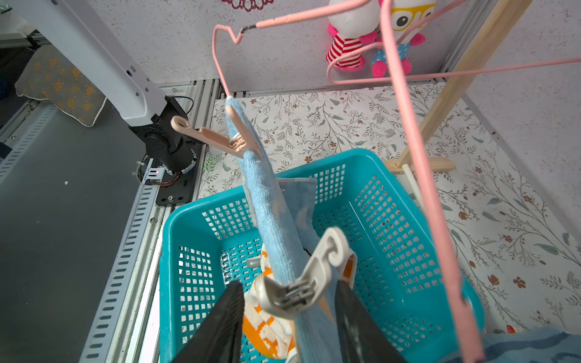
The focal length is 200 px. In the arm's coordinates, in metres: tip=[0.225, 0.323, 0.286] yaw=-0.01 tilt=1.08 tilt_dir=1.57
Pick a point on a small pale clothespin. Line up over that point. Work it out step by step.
Small pale clothespin: at (237, 149)
Where the gripper would land: (289, 293)
Gap right in the image ~ -0.044 m
Gap up in the image ~ 0.102 m
Image right, in the arm's axes = (cos(yaw), sin(yaw)) = (cos(-0.01), sin(-0.01)) = (1.000, -0.010)
Image up, in the arm's axes = (-sin(yaw), cos(yaw)) = (0.010, 1.000)
Move = gap right * image right + gap up * image up = -0.044 * (1.000, -0.010) + 0.102 * (0.010, 1.000) = (-0.043, 0.102) m
New position = tip + move = (0.225, 0.323) + (-0.043, 0.102) = (0.182, 0.425) m
Distance to move = sqrt((-0.043)**2 + 0.102**2) = 0.111 m
Already lined up (within 0.02 m)? 0.111 >= 0.02, so no
